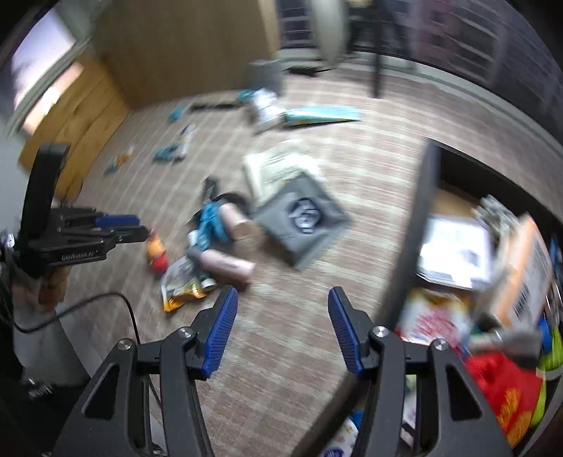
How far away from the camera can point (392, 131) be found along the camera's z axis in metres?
0.248

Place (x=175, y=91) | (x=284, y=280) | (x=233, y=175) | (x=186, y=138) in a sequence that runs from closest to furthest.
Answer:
(x=284, y=280), (x=233, y=175), (x=186, y=138), (x=175, y=91)

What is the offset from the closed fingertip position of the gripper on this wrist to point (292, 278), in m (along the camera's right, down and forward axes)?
(0.008, 0.006, 0.078)

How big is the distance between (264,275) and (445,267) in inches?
6.62

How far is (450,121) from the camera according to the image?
0.773 ft

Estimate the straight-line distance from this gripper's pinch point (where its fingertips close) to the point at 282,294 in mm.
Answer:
77

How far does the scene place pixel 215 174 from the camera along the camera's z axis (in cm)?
28.3

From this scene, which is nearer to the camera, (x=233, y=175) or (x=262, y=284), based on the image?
(x=262, y=284)

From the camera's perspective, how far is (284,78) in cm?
35.4

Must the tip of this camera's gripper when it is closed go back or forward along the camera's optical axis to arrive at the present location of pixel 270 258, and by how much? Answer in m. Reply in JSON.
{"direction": "forward", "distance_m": 0.090}

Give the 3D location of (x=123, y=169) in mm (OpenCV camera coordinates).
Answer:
(-359, -145, 376)

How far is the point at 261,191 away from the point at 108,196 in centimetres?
37.6

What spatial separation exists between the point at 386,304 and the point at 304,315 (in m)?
0.077

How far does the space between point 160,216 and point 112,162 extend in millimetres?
345

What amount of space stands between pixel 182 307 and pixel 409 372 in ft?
0.760

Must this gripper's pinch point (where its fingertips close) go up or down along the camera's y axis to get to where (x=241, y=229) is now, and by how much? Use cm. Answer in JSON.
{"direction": "up", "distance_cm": 4.1}

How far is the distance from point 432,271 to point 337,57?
0.435 metres

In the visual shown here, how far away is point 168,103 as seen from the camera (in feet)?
1.472

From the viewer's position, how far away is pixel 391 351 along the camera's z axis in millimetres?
62

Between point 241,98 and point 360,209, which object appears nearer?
point 360,209

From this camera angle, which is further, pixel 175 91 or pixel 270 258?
pixel 175 91

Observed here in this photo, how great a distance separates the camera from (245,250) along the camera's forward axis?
22.9cm

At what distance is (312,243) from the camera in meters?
0.210

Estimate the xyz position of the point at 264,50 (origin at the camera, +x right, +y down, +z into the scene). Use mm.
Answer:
(-32, -326, 280)

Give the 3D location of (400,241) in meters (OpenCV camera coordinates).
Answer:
(0.119, 0.007, 0.195)

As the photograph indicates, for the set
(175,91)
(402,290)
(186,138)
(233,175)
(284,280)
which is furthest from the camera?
(175,91)

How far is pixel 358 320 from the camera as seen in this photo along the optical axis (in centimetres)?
8.4
